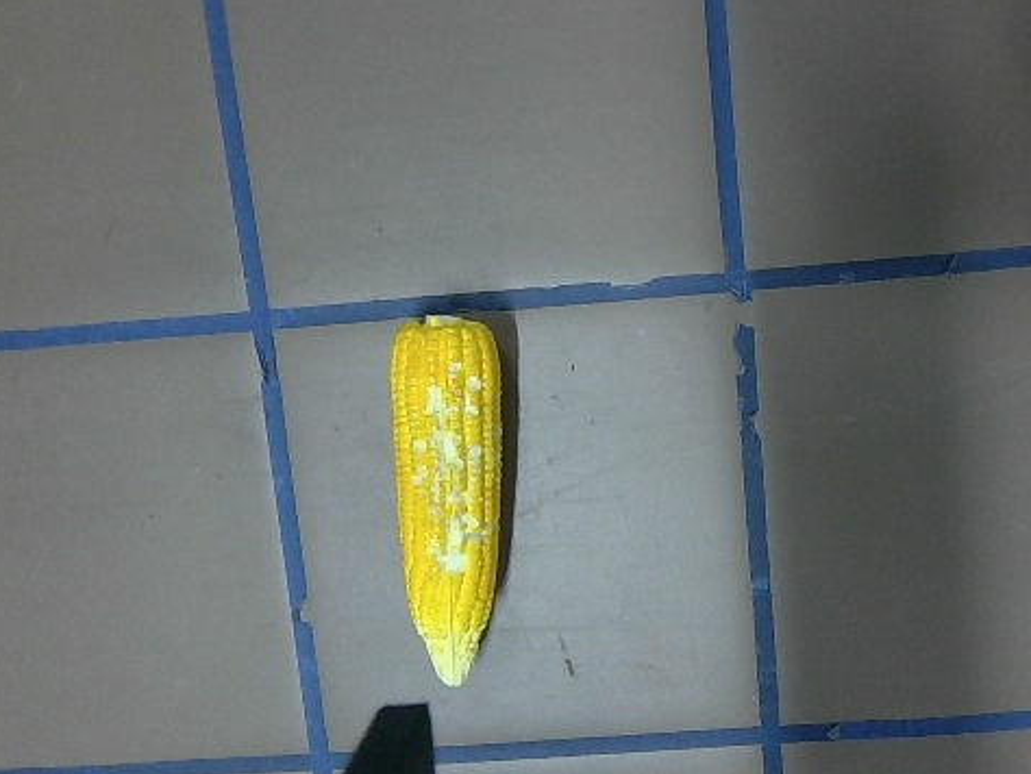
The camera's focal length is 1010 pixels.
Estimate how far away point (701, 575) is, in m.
0.514
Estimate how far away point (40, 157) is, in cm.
49.2
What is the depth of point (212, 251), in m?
0.497
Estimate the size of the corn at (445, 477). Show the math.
Real size ≈ 18.2 cm
Edges: (445, 318), (445, 681)
Size in the image = 681 - 318 = 363 px
